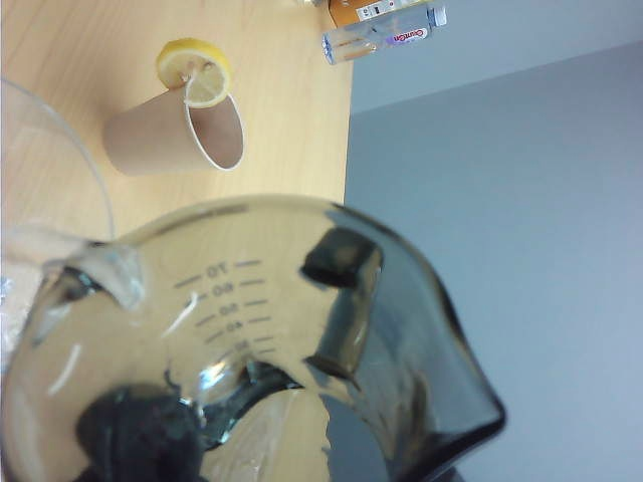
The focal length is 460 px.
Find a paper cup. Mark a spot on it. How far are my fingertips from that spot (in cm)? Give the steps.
Where the fingertips would meet: pixel (284, 417), depth ≈ 9.6 cm
Paper cup: pixel (162, 136), depth ≈ 34.6 cm
Ahead = object depth - fingertip depth = 34.6 - 9.6 = 25.0 cm
Right of the fingertips ≈ -11.5 cm
Down from the fingertips ≈ -11.5 cm
Total distance = √(ahead² + right² + down²) = √(25.0² + (-11.5)² + (-11.5)²) = 29.8 cm
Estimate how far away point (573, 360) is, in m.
1.62
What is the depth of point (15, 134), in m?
0.31
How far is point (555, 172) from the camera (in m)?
2.03
